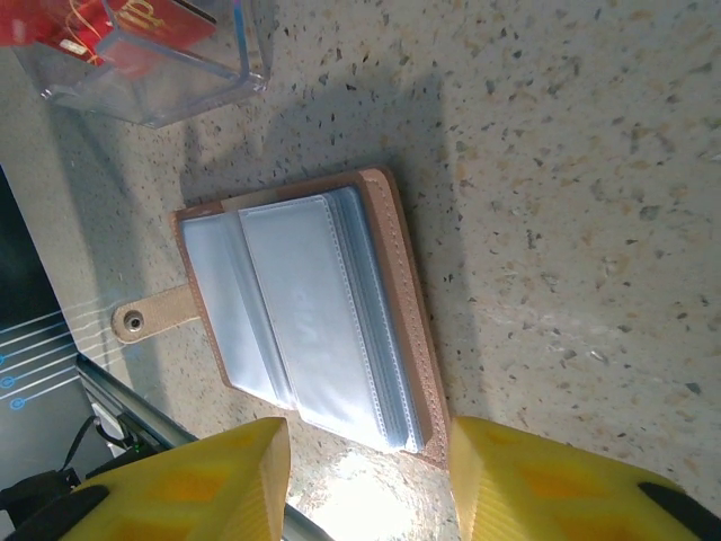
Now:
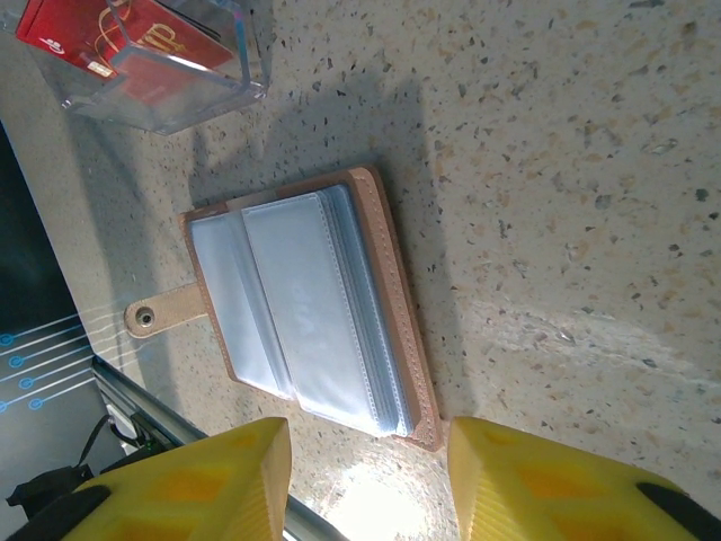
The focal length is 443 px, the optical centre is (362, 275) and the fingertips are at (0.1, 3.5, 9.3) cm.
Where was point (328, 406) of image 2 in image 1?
[331, 417]
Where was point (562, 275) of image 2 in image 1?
[597, 291]
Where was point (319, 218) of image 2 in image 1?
[326, 222]
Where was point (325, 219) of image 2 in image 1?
[332, 223]
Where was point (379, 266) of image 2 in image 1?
[390, 275]
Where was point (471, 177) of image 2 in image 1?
[497, 182]
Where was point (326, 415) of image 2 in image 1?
[328, 427]
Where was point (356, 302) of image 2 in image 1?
[365, 313]
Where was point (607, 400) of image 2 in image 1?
[642, 424]
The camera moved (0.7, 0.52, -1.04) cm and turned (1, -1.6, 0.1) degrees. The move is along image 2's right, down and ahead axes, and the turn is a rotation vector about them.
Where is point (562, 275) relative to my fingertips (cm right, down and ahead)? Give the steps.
Match in image 1: (597, 291)
Lens distortion: small
Without the rotation = (597, 291) rotated by (-1, 1.6, -0.1) degrees = (613, 299)
Parallax in x = 613 - 562 = 51 px
Pixels from centre = 613 - 362 = 251 px
Depth = (focal length * move right - pixels from centre * move ahead) / parallax = (443 * 0.7 - 251 * (-1.04)) / 51 = (310.1 - (-261.04)) / 51 = 571.14 / 51 = 11.2 cm
Right of the camera = (x - centre x) * depth / focal length = (562 - 362) * 11.2 / 443 = 5.1 cm
Down from the camera = (y - centre y) * depth / focal length = (275 - 275) * 11.2 / 443 = 0.0 cm
Offset = (right, down, depth) - fingertips = (5.1, 0.0, 11.2) - (0.1, 3.5, 9.3) = (5.0, -3.5, 1.9) cm
Is that point where the fingertips would close? no
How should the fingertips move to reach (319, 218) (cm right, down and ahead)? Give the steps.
Match in image 1: (326, 222)
Lens distortion: small
Without the rotation = (326, 222) rotated by (-1, 1.6, -0.1) degrees = (338, 230)
Parallax in x = 338 - 319 = 19 px
Pixels from centre = 338 - 362 = -24 px
Depth = (focal length * move right - pixels from centre * move ahead) / parallax = (443 * 0.7 - (-24) * (-1.04)) / 19 = (310.1 - 24.96) / 19 = 285.14 / 19 = 15.0 cm
Right of the camera = (x - centre x) * depth / focal length = (319 - 362) * 15.0 / 443 = -1.5 cm
Down from the camera = (y - centre y) * depth / focal length = (218 - 275) * 15.0 / 443 = -1.9 cm
Offset = (right, down, depth) - fingertips = (-1.5, -1.9, 15.0) - (0.1, 3.5, 9.3) = (-1.6, -5.4, 5.7) cm
Is that point where the fingertips would close? no
